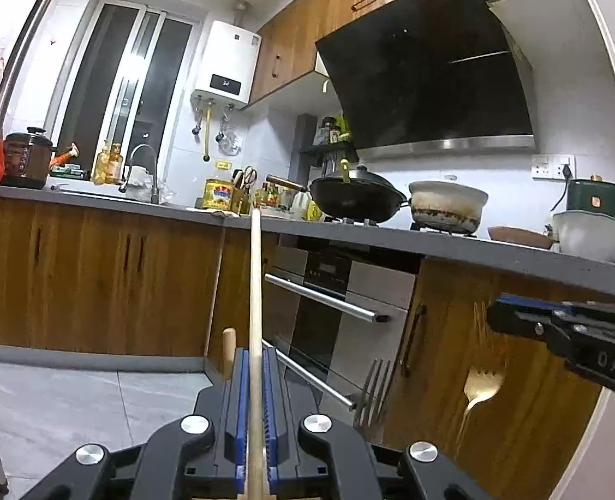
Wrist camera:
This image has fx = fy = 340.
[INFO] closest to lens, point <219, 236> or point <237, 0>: point <219, 236>
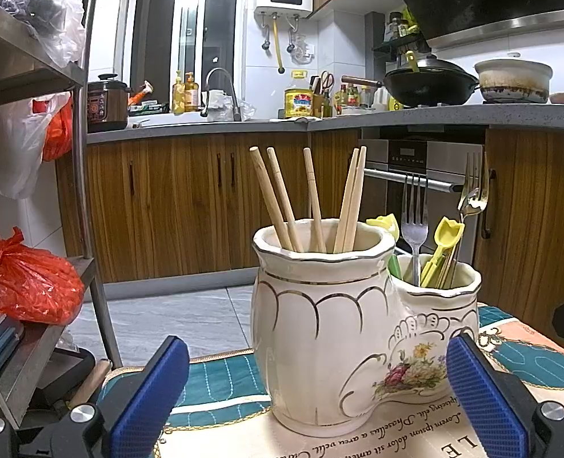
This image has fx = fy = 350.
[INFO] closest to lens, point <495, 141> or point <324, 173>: point <495, 141>
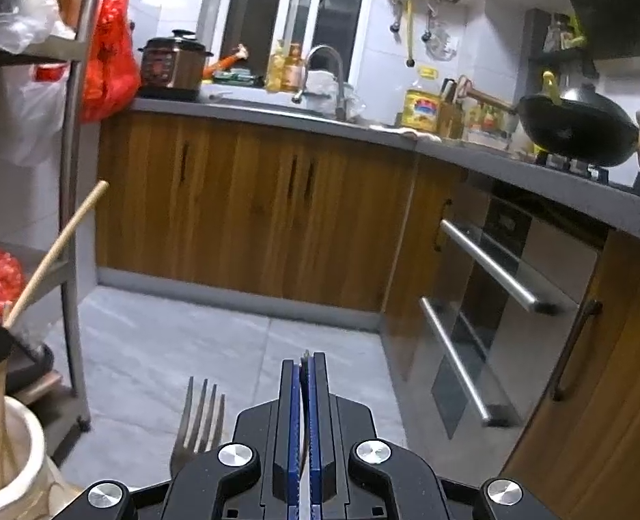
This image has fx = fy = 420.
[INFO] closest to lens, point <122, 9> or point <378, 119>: point <122, 9>
